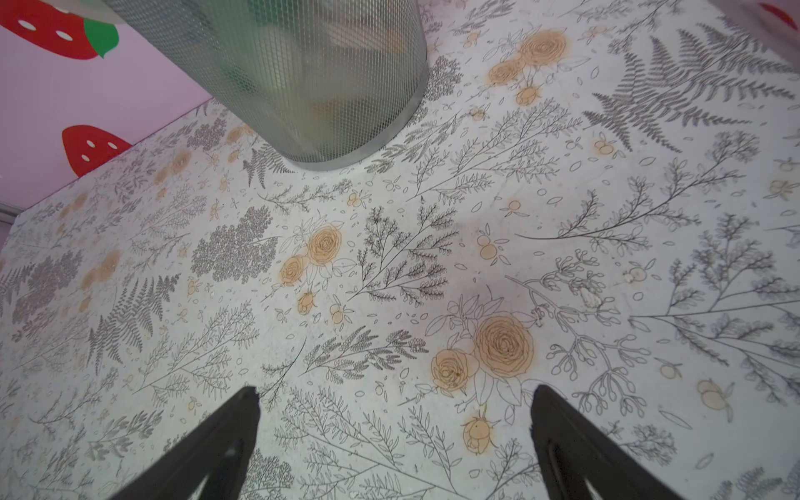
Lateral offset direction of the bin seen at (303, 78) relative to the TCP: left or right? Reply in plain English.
Hmm, left.
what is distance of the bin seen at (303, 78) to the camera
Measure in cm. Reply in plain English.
I'd say 21.3 centimeters.
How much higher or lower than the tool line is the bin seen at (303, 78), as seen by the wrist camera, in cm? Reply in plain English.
Roughly 9.9 centimeters up.
